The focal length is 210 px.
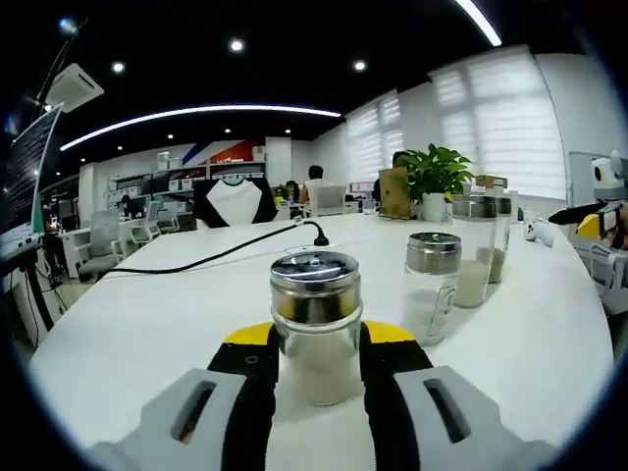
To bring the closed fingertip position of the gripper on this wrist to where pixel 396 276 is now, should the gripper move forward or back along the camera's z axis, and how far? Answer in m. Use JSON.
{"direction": "forward", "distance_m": 0.164}

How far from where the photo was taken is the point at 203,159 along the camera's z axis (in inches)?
166.74

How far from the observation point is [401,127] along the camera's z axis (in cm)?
272.0

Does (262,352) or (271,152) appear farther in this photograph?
(271,152)

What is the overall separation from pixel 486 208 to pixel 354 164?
4.094m

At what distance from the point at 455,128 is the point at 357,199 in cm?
200.0

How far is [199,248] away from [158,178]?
10.648 ft

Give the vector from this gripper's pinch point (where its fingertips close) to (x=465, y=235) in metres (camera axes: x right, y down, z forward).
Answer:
(0.147, -0.048, 0.046)

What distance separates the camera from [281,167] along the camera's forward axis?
4944mm

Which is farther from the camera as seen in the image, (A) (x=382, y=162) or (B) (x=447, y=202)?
(A) (x=382, y=162)

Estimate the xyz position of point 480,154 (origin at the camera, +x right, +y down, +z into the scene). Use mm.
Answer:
(1826, -895, 1716)

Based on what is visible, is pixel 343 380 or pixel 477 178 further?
pixel 477 178

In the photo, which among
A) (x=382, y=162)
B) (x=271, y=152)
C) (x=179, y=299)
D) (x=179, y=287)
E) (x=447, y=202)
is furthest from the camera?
(x=271, y=152)

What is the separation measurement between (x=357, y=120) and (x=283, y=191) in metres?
2.154

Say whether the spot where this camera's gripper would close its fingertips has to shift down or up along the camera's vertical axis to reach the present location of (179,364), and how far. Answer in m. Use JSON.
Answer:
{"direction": "down", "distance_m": 0.056}

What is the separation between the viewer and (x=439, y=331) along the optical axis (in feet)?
0.432

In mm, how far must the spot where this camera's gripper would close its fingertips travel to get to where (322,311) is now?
47

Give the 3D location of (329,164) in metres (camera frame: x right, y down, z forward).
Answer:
(0.201, -1.683, 4.900)

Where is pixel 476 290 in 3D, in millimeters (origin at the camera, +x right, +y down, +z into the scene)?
(166, 62, 168)

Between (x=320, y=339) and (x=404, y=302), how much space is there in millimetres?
96

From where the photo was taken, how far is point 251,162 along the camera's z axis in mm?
4573

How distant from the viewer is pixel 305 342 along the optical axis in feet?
0.273

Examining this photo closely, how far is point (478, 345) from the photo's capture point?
0.380 ft

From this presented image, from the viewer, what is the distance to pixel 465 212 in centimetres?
16.8

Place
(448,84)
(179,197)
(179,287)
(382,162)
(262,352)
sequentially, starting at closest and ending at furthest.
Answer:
(262,352), (179,287), (448,84), (382,162), (179,197)

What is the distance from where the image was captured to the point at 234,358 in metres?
0.067

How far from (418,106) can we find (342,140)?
2136mm
